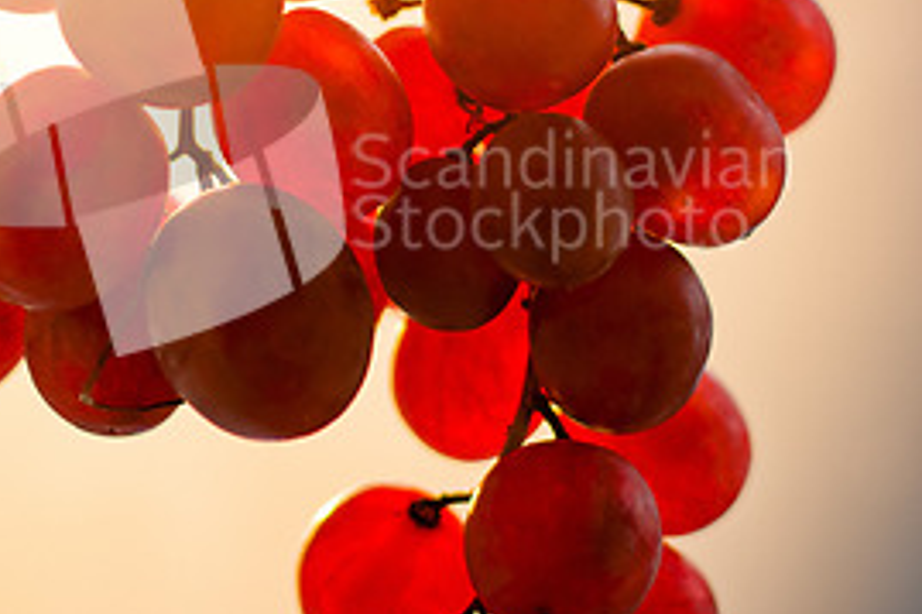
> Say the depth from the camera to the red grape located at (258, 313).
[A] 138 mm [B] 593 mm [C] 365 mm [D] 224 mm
[A] 138 mm
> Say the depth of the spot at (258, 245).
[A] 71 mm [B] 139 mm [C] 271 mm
[B] 139 mm
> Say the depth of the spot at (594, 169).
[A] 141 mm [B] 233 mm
[A] 141 mm
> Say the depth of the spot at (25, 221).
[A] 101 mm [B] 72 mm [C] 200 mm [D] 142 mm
[D] 142 mm
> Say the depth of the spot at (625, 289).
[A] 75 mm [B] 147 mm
[B] 147 mm
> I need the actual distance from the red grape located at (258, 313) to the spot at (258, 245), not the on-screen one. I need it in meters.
0.006 m
